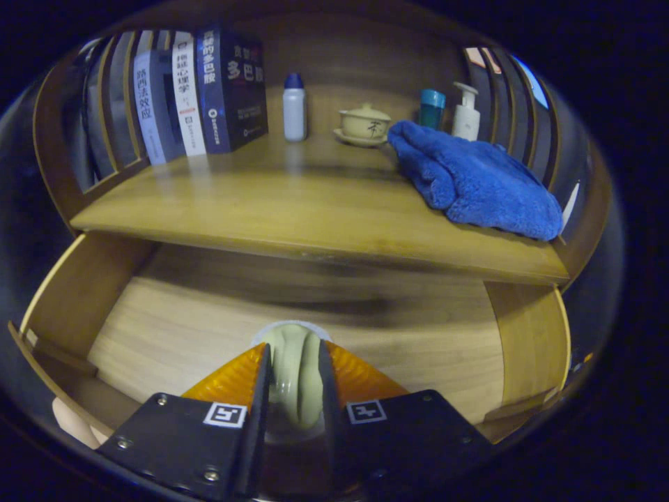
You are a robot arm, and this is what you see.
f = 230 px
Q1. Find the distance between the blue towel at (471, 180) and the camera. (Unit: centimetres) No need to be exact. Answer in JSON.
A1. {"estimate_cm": 13}

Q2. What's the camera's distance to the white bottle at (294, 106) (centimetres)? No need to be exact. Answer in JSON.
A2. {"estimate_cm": 26}

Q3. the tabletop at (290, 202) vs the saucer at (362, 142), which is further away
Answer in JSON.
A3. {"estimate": "saucer"}

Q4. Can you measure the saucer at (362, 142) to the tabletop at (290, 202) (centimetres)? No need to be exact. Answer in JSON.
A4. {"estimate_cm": 20}

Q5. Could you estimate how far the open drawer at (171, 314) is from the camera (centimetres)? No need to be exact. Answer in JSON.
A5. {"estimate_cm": 19}

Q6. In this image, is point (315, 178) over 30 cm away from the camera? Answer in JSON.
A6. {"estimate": false}

